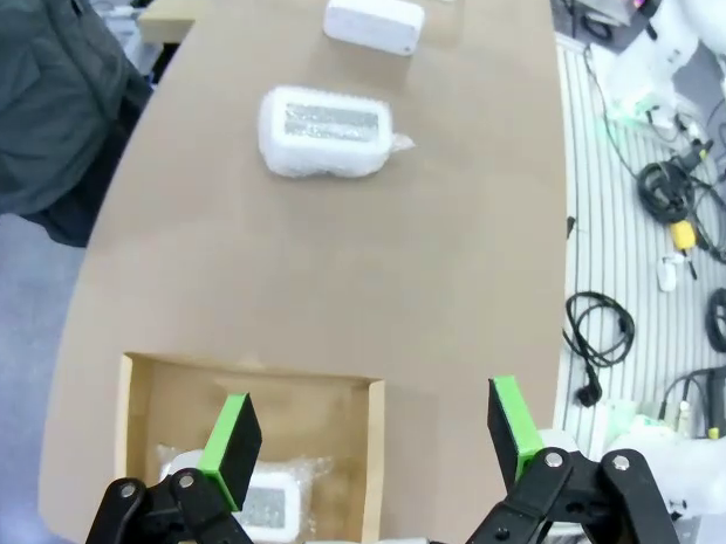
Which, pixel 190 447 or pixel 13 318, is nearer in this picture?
pixel 190 447

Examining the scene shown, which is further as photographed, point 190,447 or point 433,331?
point 433,331

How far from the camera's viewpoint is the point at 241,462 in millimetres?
118

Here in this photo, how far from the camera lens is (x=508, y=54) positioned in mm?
612

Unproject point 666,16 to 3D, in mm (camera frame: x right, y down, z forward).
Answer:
(600, -510, 575)

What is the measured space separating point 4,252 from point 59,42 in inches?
55.32

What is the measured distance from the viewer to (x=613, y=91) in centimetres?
78.4

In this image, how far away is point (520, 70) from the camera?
606 millimetres

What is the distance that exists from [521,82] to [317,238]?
0.42 m

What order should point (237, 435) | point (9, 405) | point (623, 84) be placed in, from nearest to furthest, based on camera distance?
1. point (237, 435)
2. point (623, 84)
3. point (9, 405)

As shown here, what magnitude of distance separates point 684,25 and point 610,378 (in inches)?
27.64

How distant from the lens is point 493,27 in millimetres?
627

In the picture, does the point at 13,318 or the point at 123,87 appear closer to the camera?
the point at 123,87

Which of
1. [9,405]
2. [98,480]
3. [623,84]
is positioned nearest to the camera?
[98,480]

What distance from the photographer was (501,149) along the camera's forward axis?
55.6cm

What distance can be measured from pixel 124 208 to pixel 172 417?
0.25m

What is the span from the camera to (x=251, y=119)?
0.51m

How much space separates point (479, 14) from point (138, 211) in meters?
0.63

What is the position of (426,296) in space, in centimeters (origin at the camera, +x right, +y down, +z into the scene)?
(7.3, 2.8, 48.6)

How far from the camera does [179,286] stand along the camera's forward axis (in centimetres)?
45.0

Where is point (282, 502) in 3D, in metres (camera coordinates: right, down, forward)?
(-0.075, 0.214, 0.351)

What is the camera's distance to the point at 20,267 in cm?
130.2

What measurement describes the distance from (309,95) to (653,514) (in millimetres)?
483
